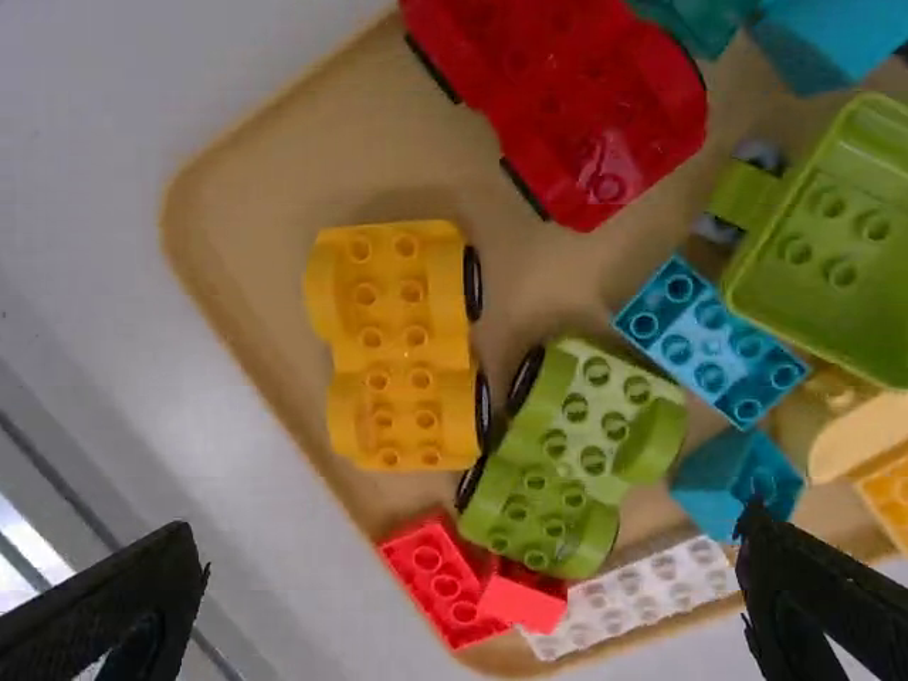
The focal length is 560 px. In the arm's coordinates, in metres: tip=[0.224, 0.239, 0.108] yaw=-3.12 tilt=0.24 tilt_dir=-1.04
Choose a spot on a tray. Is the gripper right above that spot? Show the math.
Tray: pixel (227, 213)
Spot straight below the gripper: (506, 351)
Gap right in the picture ~ -0.111 m
Gap up in the picture ~ 0.055 m
Picture right, in the arm's axes = (cos(yaw), sin(yaw)) = (cos(-3.12), sin(-3.12)) = (-1.000, -0.022)
Picture up, in the arm's axes = (-sin(yaw), cos(yaw)) = (0.022, -1.000)
Move = gap right * picture right + gap up * picture up = -0.111 * (-1.000, -0.022) + 0.055 * (0.022, -1.000) = (0.112, -0.053) m
Goal = tip + move = (0.224, 0.239) + (0.112, -0.053) = (0.336, 0.186) m
Distance to move = sqrt(0.112**2 + (-0.053)**2) = 0.124 m
Lined up (within 0.02 m)? 0.124 >= 0.02, so no
